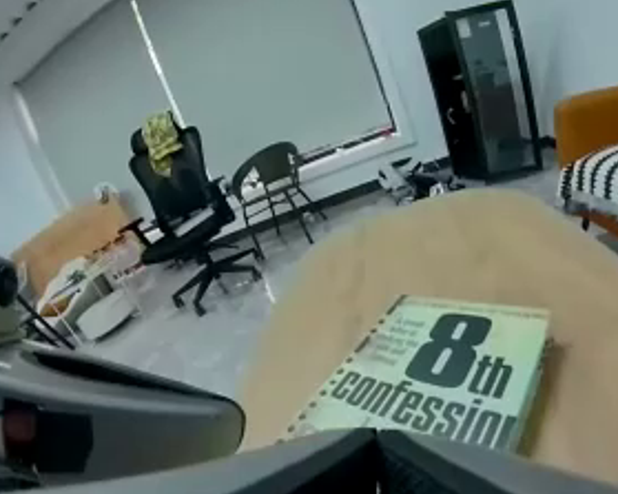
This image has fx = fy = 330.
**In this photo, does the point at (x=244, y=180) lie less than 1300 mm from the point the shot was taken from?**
no

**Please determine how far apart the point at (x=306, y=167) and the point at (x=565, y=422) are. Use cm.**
274.3 cm

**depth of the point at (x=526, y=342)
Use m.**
0.223 m

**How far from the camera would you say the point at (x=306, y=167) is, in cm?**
279.6 cm

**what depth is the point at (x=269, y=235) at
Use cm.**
271.2 cm

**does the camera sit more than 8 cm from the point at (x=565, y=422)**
yes

